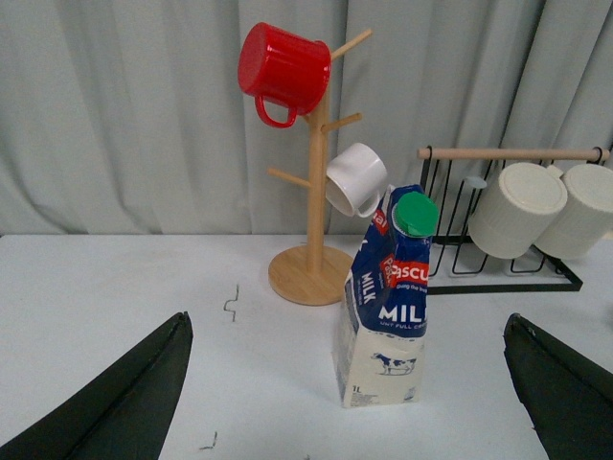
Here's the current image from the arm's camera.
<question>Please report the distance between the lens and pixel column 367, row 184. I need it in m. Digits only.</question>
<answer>0.472</answer>
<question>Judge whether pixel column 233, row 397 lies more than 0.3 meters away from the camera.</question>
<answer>yes</answer>
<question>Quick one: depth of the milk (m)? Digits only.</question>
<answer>0.288</answer>
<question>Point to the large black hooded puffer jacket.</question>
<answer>not found</answer>
